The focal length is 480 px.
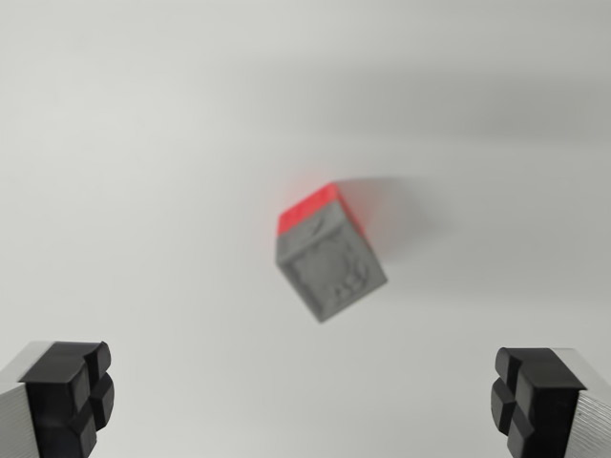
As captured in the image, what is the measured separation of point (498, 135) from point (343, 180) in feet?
0.429

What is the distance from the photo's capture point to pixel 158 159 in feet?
1.269

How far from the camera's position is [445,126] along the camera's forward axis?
38.9cm

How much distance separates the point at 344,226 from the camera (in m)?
0.306

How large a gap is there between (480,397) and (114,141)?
0.398 metres

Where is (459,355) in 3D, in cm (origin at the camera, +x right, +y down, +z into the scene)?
(13.5, 11.6, 44.9)

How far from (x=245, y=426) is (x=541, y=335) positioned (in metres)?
0.288

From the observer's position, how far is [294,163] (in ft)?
1.287

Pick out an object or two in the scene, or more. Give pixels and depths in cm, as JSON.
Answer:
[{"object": "red cube", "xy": [310, 205], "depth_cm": 37.5}, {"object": "white tabletop", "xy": [143, 143], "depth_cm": 38.3}, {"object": "grey cube", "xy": [331, 267], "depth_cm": 31.2}]

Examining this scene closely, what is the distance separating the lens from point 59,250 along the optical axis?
0.405 meters

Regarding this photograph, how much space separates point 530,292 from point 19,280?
44.2cm

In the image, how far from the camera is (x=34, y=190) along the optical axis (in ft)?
1.280

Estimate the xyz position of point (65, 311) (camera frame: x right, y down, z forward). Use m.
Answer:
(-0.214, 0.070, 0.420)

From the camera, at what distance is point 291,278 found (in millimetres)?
314

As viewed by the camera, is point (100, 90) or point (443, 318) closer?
point (100, 90)

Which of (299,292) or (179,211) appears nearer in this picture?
(299,292)

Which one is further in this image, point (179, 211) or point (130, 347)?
point (130, 347)

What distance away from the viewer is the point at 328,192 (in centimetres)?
37.6
